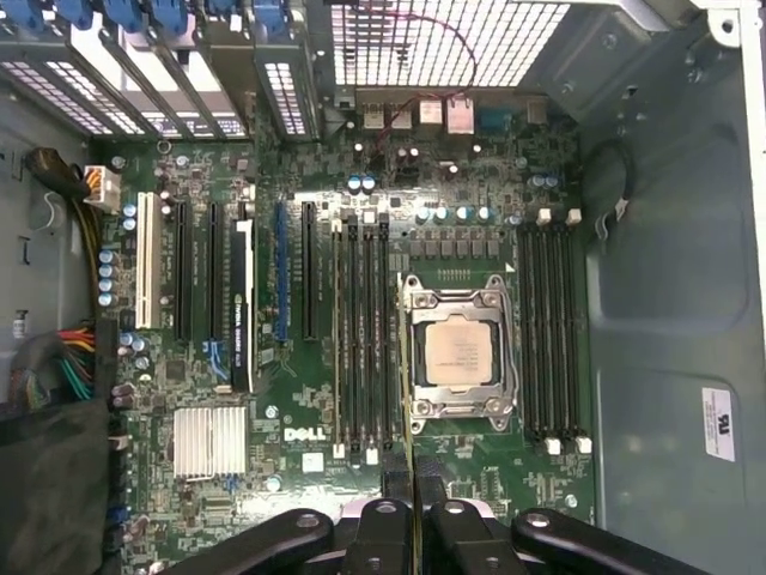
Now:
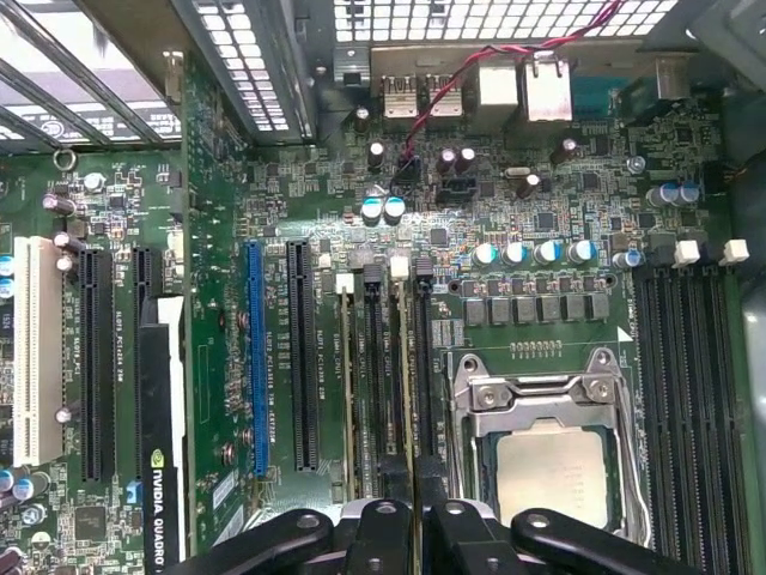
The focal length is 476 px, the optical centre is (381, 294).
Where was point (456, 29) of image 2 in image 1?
[405, 80]
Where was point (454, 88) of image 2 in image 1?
[406, 111]
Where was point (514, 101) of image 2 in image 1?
[440, 121]
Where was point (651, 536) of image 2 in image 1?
[519, 389]
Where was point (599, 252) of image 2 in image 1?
[495, 215]
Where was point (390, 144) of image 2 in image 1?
[367, 144]
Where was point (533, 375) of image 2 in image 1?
[450, 289]
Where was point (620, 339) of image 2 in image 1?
[507, 270]
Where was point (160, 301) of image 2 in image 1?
[238, 223]
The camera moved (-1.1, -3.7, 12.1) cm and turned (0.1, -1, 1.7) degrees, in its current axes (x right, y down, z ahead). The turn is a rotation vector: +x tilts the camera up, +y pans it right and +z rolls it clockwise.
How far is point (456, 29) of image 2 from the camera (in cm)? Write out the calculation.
In image 1: (405, 80)
Lens distortion: small
With the camera's turn undone = (405, 80) rotated by (-0.1, 1, -1.7) degrees = (407, 80)
Disparity in y = 80 - 29 = 51 px
Pixels from centre = 80 - 294 = -214 px
Depth = (focal length * move down - pixels from centre * move ahead) / disparity = (476 * (-3.7) - (-214) * 12.1) / 51 = (-1761.2 - (-2589.4)) / 51 = 828.2 / 51 = 16.2 cm
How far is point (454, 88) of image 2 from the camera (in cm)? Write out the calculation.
In image 1: (406, 111)
Lens distortion: small
With the camera's turn undone = (406, 111) rotated by (-0.1, 1, -1.7) degrees = (409, 111)
Disparity in x = 409 - 454 = -45 px
Pixels from centre = 409 - 381 = 28 px
Depth = (focal length * move right - pixels from centre * move ahead) / disparity = (476 * (-1.1) - 28 * 12.1) / (-45) = (-523.6 - 338.8) / (-45) = -862.4 / (-45) = 19.2 cm
